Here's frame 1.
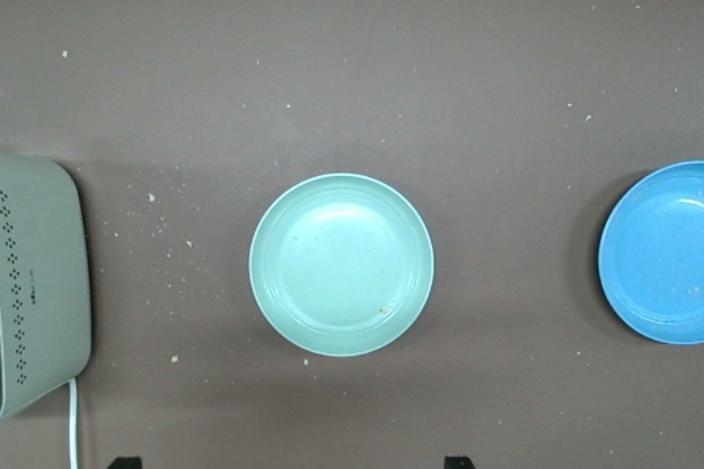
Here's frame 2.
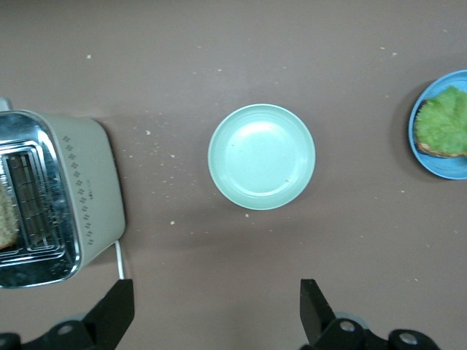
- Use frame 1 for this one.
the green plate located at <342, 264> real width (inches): 7.9
